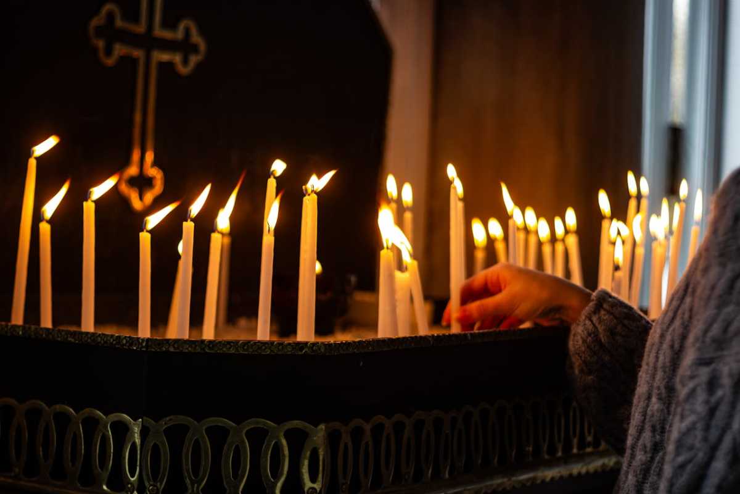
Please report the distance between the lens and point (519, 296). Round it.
About 130 centimeters.

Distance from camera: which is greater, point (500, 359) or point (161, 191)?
Point (161, 191).

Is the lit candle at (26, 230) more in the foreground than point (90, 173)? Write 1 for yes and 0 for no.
1

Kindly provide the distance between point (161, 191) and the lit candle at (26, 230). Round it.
About 48 centimeters.

